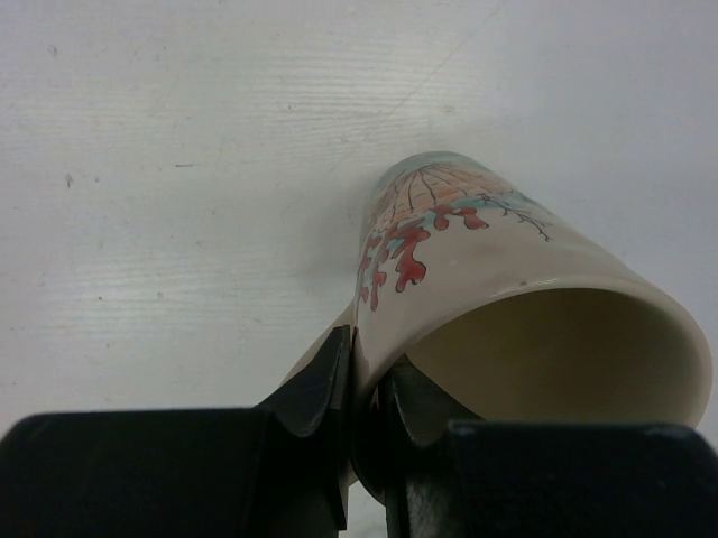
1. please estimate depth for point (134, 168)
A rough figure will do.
It's roughly 24 centimeters from the lens.
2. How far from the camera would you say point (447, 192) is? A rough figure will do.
It's about 15 centimeters away.
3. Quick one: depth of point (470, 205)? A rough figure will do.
14 centimeters or so.
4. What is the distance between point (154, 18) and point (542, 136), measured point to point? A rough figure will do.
~22 centimeters
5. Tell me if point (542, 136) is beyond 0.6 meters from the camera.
nope
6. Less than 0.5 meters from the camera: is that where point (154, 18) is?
yep
